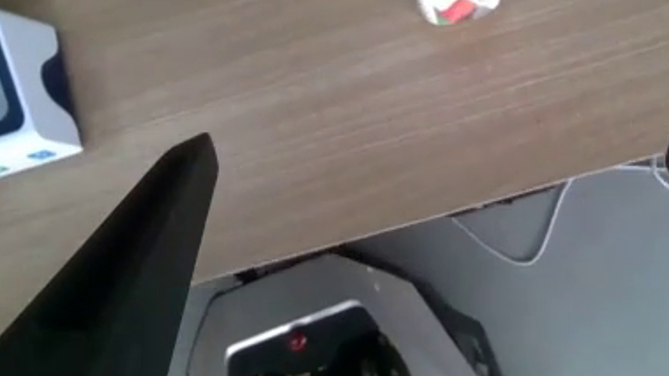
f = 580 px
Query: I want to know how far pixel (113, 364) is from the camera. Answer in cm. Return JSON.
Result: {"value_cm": 8.2}
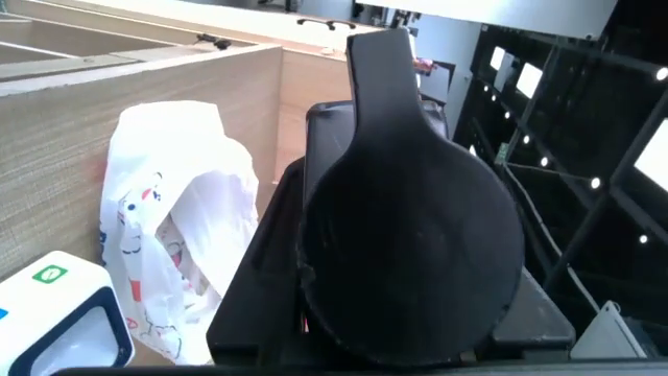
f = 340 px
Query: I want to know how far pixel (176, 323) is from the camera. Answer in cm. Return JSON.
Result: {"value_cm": 37.6}
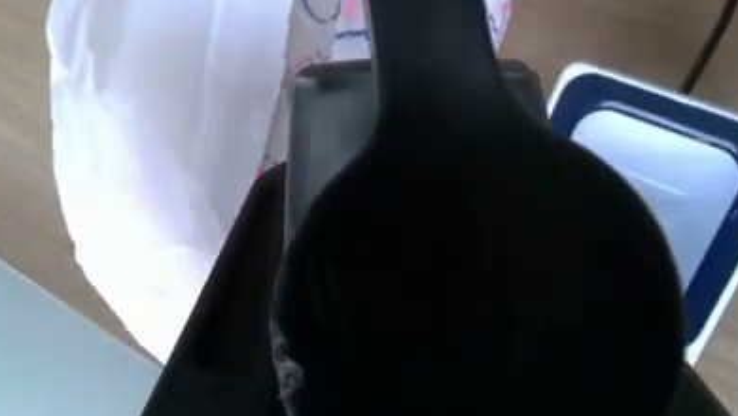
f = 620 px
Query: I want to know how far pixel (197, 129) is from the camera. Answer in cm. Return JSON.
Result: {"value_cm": 36.0}
